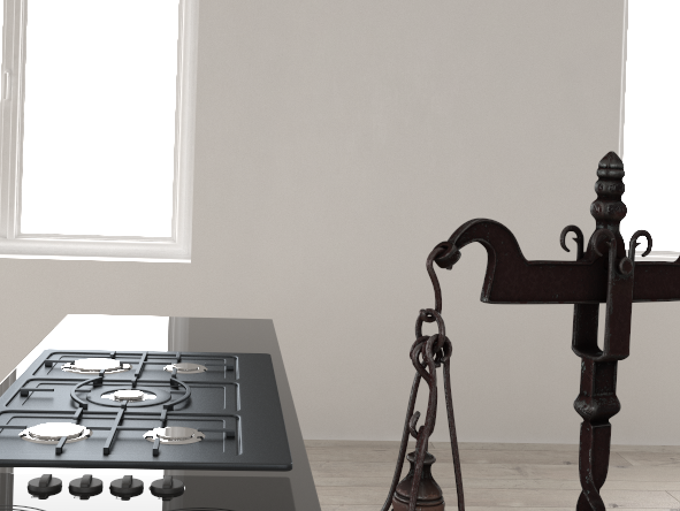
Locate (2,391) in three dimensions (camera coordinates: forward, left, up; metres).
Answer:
(1.95, 0.64, -0.26)

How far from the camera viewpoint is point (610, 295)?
0.81 metres

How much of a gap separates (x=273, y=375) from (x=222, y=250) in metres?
2.71

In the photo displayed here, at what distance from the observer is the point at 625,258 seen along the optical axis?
0.81 metres

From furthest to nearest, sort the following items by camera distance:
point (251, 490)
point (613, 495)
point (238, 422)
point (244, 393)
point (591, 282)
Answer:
point (613, 495), point (244, 393), point (238, 422), point (251, 490), point (591, 282)

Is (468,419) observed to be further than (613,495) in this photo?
Yes

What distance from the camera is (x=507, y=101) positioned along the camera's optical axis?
4.91 meters

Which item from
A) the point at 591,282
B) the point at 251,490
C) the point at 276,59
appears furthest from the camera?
the point at 276,59

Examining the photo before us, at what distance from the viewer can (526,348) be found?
5.04 metres

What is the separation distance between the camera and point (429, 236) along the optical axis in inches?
194

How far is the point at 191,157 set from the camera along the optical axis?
16.3ft

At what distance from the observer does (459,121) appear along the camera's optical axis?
16.1 ft

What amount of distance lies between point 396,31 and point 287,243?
114cm

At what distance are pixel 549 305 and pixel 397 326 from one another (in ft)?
2.46

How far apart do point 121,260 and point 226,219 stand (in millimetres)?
533

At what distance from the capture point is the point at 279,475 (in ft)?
5.01

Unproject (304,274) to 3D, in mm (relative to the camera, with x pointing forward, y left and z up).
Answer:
(4887, 172, -88)

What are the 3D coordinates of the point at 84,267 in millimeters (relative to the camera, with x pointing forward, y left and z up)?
(4772, 1206, -57)

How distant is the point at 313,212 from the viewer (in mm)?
4861

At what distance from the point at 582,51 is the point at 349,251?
1.49m

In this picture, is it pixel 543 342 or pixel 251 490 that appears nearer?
pixel 251 490

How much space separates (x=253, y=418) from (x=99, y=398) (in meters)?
0.31

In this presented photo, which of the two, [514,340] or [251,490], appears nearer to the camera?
[251,490]
